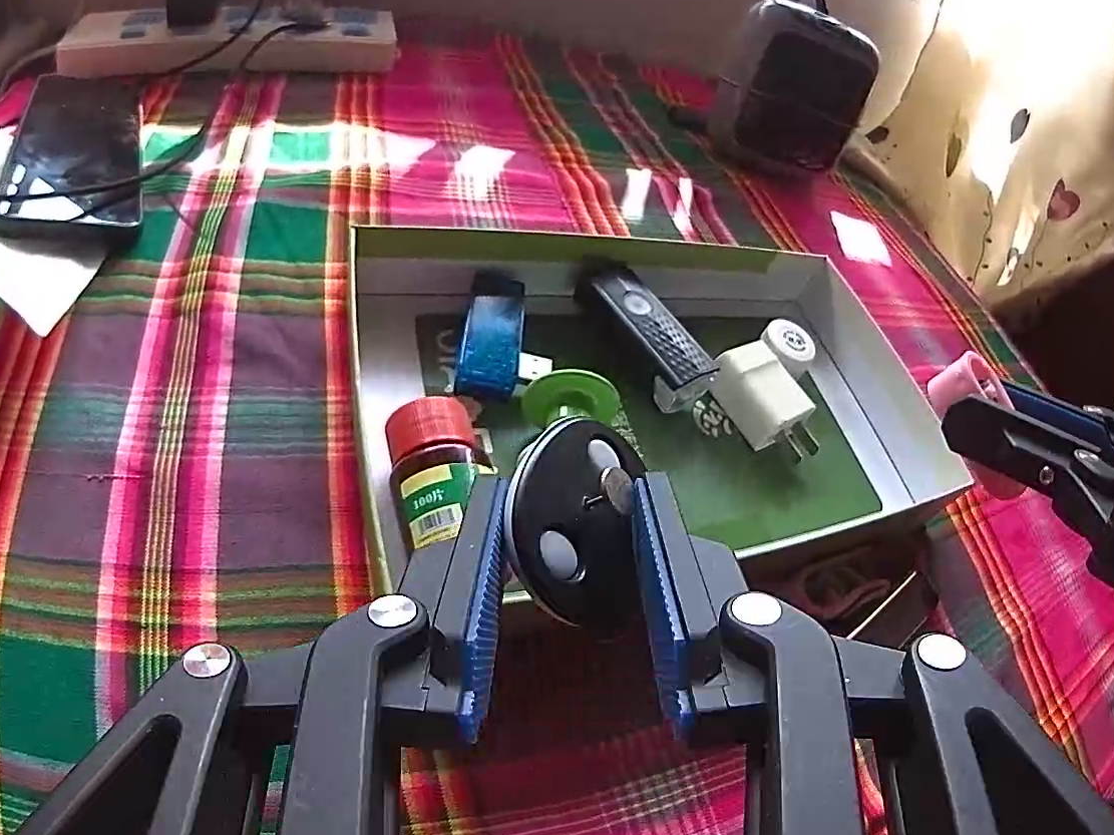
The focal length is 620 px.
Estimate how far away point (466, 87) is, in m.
0.41
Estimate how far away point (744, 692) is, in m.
0.07
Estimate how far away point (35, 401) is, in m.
0.16
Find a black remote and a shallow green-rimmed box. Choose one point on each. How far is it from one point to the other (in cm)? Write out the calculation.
Black remote: pixel (614, 296), depth ~ 25.3 cm
Shallow green-rimmed box: pixel (880, 472), depth ~ 26.0 cm
Gap across the image ~ 15.2 cm
Depth gap = 26.0 - 25.3 = 0.7 cm
Distance = sqrt(gap across the image**2 + depth gap**2) = sqrt(15.2**2 + 0.7**2) = 15.2 cm
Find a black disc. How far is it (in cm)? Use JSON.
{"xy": [558, 472], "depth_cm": 11.7}
